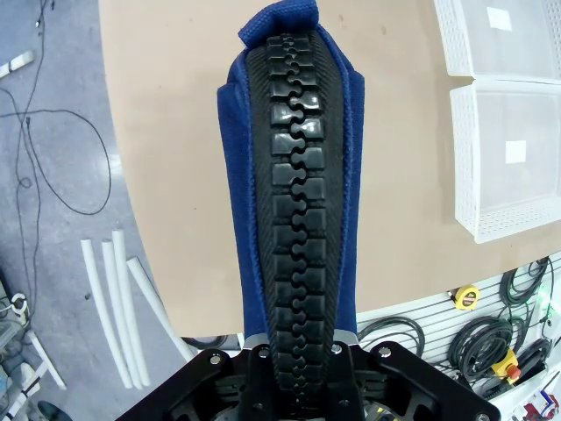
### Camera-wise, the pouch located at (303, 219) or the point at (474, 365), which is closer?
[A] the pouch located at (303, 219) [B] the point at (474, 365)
[A]

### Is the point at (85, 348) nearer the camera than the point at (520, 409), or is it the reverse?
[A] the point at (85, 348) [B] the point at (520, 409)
[B]

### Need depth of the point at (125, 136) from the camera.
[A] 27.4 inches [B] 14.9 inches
[B]

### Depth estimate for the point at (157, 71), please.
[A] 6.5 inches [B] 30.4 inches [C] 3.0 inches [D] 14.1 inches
[D]

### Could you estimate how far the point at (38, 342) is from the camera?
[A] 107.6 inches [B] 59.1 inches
[B]

